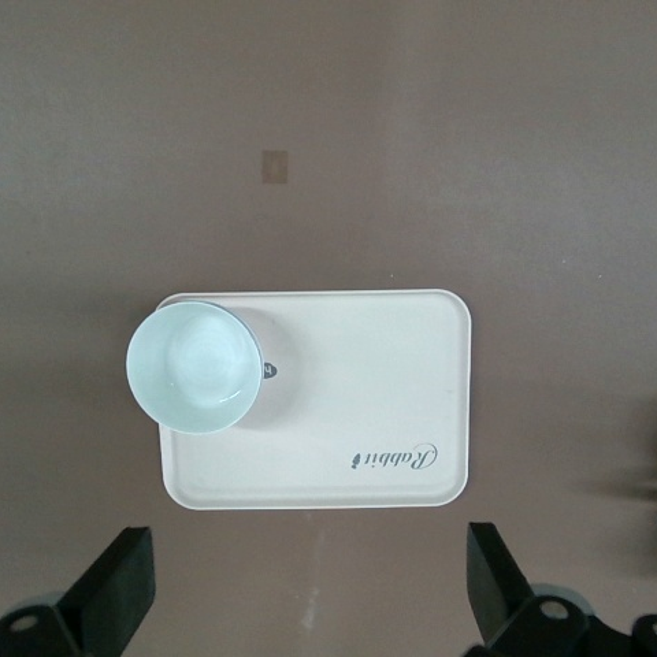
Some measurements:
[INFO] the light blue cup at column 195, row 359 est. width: 0.117 m
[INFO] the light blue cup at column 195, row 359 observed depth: 0.504 m
